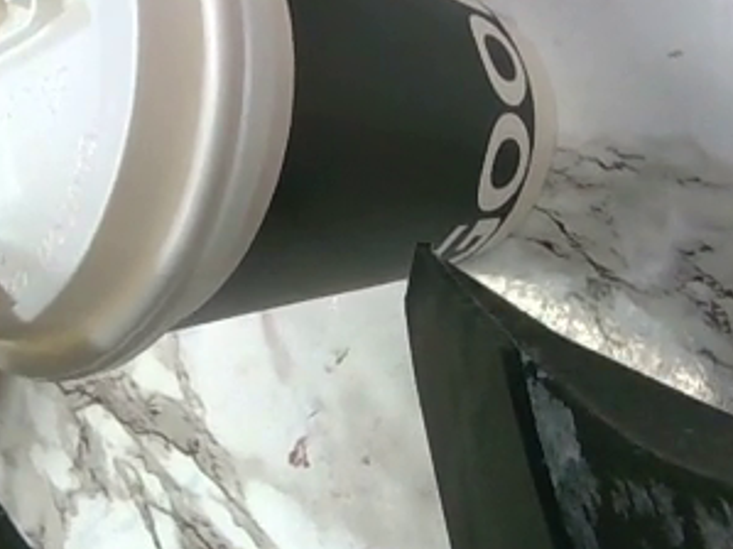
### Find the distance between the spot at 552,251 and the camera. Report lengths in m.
About 0.214 m

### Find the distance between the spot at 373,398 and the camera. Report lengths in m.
About 0.247 m

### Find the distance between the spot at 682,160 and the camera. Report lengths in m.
About 0.196 m

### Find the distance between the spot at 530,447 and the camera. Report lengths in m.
About 0.101 m

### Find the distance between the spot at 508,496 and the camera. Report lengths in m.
About 0.110 m

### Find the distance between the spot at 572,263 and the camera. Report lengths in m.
About 0.212 m

